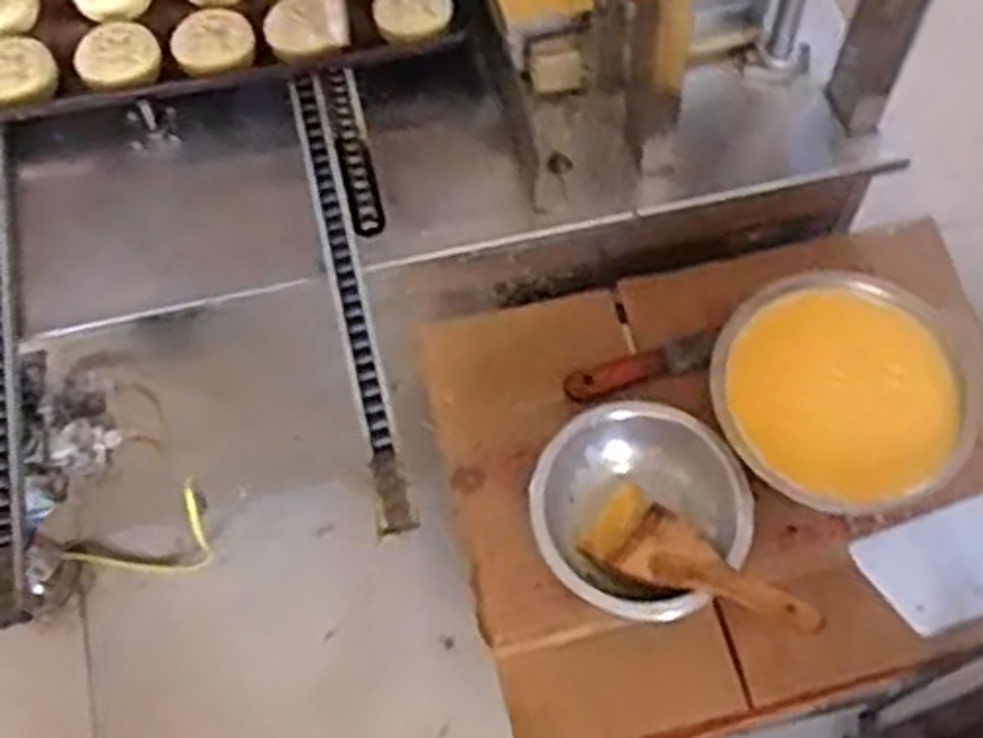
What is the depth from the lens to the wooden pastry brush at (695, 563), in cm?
92.5
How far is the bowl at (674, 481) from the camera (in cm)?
95.2
